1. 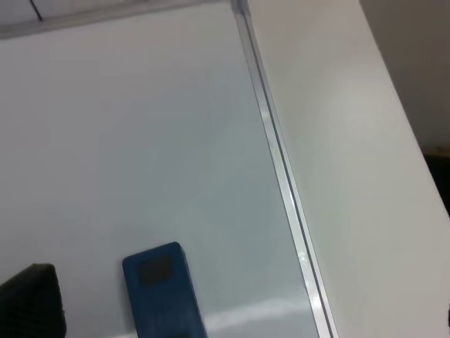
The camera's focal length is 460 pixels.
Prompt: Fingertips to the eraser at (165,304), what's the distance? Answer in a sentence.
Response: The eraser at (165,304) lies roughly 30.5 centimeters from the fingertips.

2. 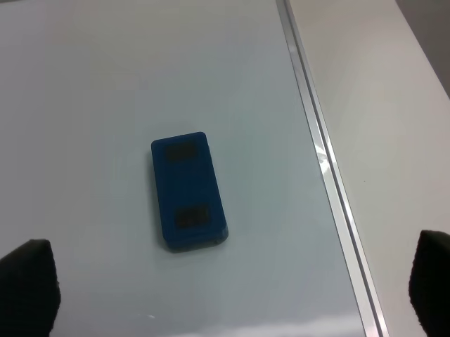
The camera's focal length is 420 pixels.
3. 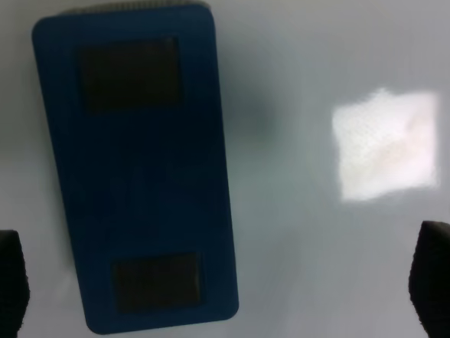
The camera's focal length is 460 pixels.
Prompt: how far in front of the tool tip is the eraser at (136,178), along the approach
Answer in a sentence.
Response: Moving straight along its axis, the tool tip reaches the level of the eraser at (136,178) after 4.0 centimeters.

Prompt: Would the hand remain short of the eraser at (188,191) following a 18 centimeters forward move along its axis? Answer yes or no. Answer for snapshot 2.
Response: Yes.

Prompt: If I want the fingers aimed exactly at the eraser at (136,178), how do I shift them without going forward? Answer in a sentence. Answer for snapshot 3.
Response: Pointing the fingers straight at the eraser at (136,178) calls for a shift of 2.8 centimeters left and 0.9 centimeters up.

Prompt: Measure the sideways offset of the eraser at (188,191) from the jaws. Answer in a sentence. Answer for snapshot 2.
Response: Lining my fingers up with the eraser at (188,191) takes a sideways move of 3.5 centimeters left.

